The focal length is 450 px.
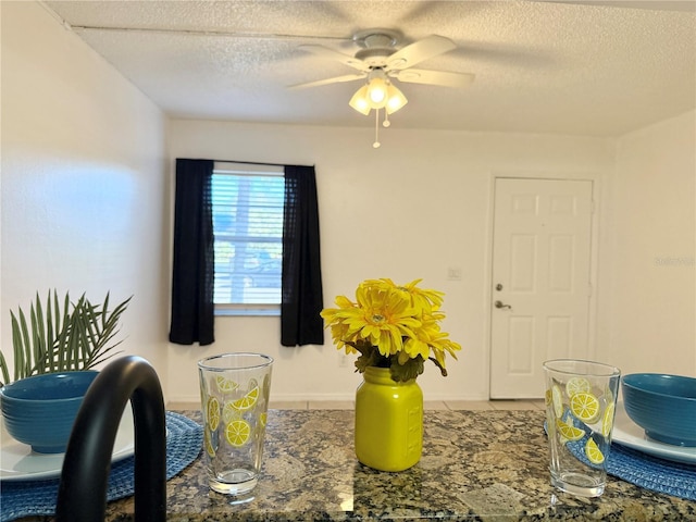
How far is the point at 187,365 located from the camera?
3869 millimetres

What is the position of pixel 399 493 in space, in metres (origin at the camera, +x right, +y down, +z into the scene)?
(0.08, 0.37, 0.71)

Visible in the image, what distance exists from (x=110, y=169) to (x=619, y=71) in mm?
2927

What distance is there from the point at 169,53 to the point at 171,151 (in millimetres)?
1460

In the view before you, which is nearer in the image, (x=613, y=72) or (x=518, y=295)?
(x=613, y=72)

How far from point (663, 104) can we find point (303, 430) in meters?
3.40

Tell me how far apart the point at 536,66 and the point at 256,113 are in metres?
2.03

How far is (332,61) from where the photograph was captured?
246 centimetres

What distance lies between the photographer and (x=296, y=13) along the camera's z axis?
1966mm

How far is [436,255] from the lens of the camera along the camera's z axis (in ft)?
13.1

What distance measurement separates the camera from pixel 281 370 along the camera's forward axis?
12.9 ft

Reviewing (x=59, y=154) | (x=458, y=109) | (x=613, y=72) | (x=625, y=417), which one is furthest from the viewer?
(x=458, y=109)

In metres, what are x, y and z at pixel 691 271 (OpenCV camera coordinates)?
(2.39, 0.07, 3.15)

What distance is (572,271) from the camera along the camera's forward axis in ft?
13.4

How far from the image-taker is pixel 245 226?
3.88 metres

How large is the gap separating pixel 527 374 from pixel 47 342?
3793 millimetres

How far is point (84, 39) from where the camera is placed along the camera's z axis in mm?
2270

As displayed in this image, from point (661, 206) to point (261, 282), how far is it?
10.6 feet

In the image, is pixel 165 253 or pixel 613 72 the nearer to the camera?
pixel 613 72

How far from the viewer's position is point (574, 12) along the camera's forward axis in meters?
1.93

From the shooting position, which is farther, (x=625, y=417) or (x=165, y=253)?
(x=165, y=253)

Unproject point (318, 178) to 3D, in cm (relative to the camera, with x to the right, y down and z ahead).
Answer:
(-26, -70, 389)

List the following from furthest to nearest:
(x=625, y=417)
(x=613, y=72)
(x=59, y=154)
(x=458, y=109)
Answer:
(x=458, y=109) → (x=613, y=72) → (x=59, y=154) → (x=625, y=417)
